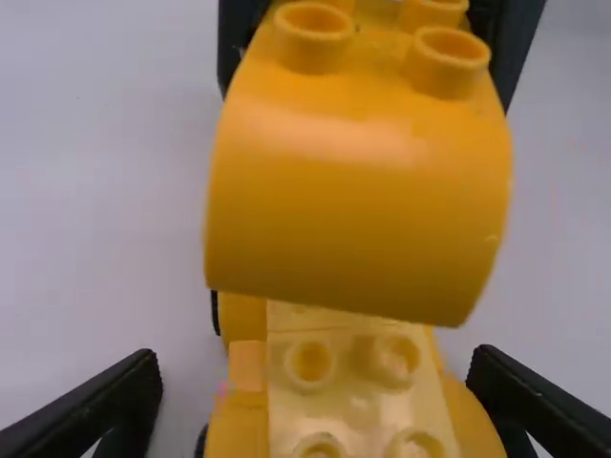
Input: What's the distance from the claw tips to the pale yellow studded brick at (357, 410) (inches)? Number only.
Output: 1.3
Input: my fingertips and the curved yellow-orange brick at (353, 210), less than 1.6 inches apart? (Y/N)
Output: N
